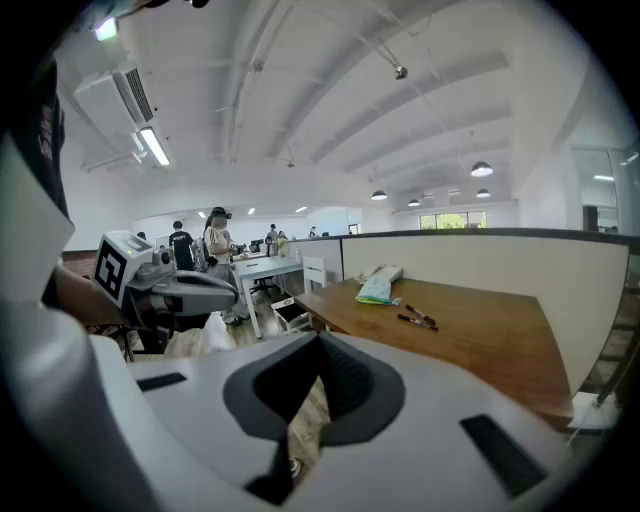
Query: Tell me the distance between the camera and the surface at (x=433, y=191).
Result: roughly 4.69m
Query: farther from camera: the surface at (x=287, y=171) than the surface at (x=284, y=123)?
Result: yes
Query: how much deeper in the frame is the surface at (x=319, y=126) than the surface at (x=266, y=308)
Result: roughly 0.59m
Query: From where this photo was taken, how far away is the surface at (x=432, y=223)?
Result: roughly 4.92m
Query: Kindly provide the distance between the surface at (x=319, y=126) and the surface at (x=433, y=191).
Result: roughly 4.68m
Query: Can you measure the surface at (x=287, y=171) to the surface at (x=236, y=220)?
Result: roughly 2.26m
